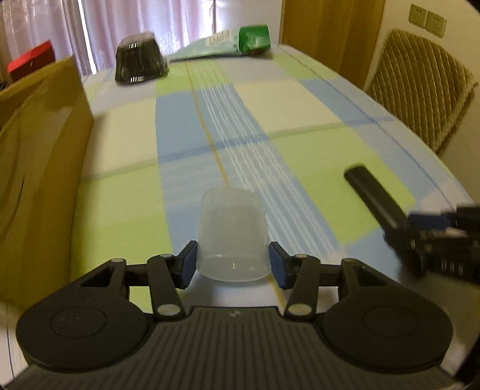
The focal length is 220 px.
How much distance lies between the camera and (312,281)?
0.077 meters

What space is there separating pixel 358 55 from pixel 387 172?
2.618 ft

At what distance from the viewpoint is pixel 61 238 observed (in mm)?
161

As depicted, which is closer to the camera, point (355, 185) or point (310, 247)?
point (310, 247)

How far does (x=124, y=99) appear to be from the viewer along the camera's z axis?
0.362 m

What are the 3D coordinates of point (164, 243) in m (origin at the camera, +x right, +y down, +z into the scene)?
(-0.062, 0.046, 0.188)

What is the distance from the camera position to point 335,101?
1.210ft

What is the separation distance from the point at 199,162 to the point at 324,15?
2.431 ft

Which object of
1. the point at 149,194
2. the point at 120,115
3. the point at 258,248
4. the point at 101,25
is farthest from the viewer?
the point at 101,25

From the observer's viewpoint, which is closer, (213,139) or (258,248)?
(258,248)

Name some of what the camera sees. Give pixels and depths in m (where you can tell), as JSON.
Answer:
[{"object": "red box", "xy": [30, 58]}, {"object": "green-and-white bag", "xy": [236, 41], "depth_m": 0.471}, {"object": "black lidded container", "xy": [140, 62], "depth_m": 0.380}, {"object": "checked tablecloth", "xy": [299, 156], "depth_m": 0.265}, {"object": "tall cardboard box", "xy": [38, 149]}, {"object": "remote", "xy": [373, 194], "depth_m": 0.212}]

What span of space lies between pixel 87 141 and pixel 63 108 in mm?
87

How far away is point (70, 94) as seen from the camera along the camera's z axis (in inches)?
8.66

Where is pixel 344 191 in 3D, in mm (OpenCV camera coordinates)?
(124, 0, 230)

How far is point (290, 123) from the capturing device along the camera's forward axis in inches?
12.21

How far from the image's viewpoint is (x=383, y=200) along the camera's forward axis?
0.674 feet

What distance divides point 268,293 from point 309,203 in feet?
0.332

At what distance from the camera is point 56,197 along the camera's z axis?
0.551ft
